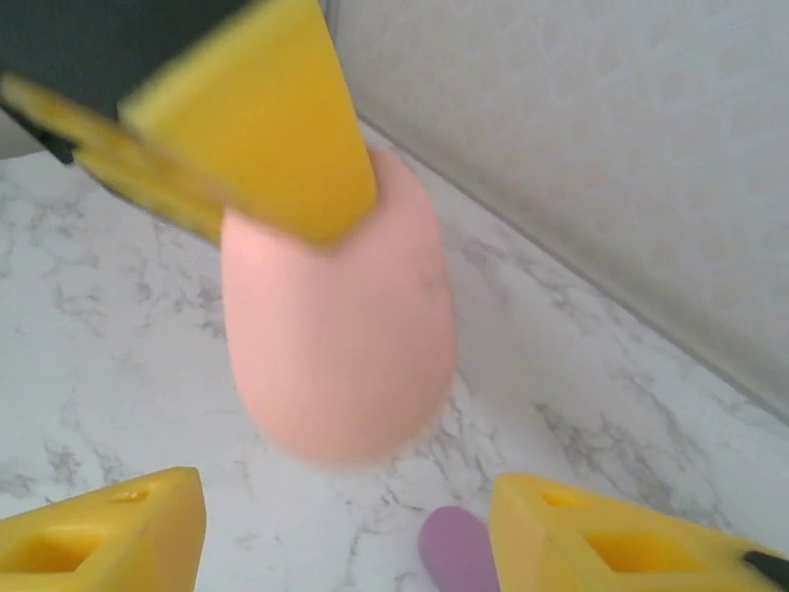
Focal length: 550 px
<question>Give the along-axis distance from the fingertip plane to the case at pixel (x=338, y=325). (in inches)</question>
<answer>about 0.3 inches</answer>
<question>Please state the horizontal and vertical adjustment that aligns the gripper's axis with the case at pixel (x=338, y=325). (in inches)</question>
<answer>left 0.1 inches / up 1.1 inches</answer>
